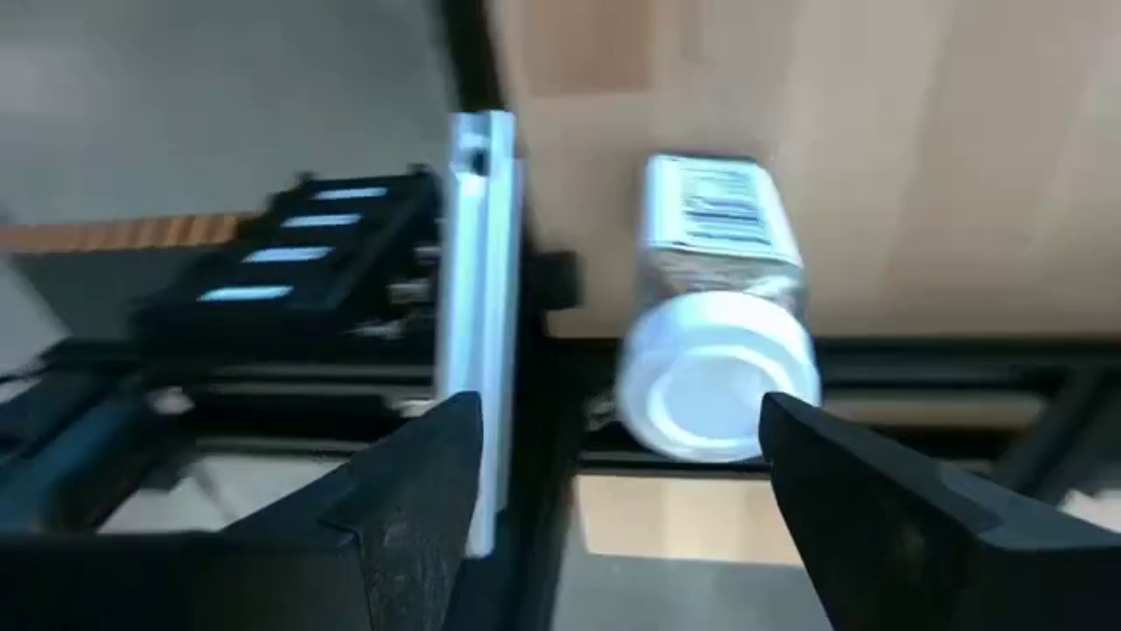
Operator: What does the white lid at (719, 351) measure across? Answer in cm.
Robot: 4.7 centimeters.
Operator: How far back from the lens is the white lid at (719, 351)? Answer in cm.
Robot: 13.2 centimeters.
